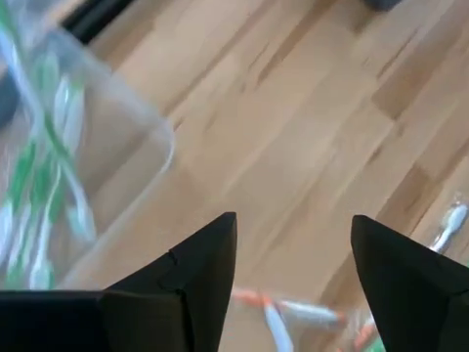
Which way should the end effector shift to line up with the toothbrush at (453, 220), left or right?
Right.
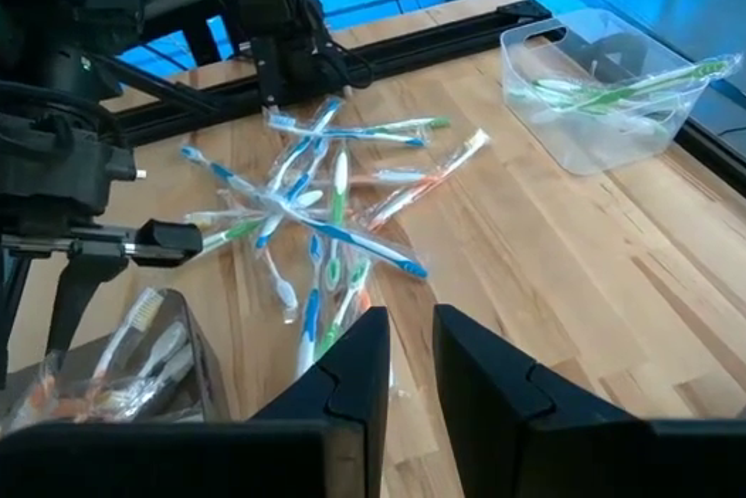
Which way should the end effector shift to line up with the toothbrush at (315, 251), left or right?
Left.
